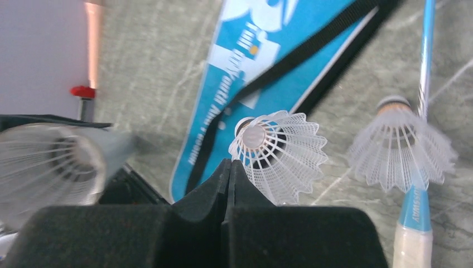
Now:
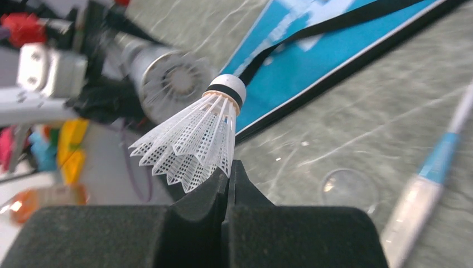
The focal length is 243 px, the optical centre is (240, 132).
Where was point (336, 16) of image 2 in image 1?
[267, 70]
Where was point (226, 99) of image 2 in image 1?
hidden
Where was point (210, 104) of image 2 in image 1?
hidden
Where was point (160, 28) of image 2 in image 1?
[125, 111]
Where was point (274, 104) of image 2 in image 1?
hidden
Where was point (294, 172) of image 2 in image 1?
hidden
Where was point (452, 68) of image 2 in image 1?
[397, 93]
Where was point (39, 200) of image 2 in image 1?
out of view
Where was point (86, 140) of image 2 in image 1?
hidden
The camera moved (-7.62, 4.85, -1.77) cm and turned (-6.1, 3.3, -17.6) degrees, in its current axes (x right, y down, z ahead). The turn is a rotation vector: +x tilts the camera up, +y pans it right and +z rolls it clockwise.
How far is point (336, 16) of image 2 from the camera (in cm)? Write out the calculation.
Same point in image 1: (267, 70)
Lens distortion: small
Without the rotation = (267, 70) rotated by (6.1, -3.3, 17.6) degrees = (276, 52)
Parallax in x = 276 − 336 = -60 px
Pixels from centre = 276 − 240 = 36 px
Depth = (focal length × move right − pixels from centre × move ahead) ÷ parallax = (243 × (-7.62) − 36 × (-1.77)) ÷ (-60) = (-1851.66 − (-63.72)) ÷ (-60) = -1787.94 ÷ (-60) = 29.8 cm
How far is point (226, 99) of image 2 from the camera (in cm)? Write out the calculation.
Same point in image 1: hidden, so can't triangulate
Estimated depth ≈ 16.3 cm
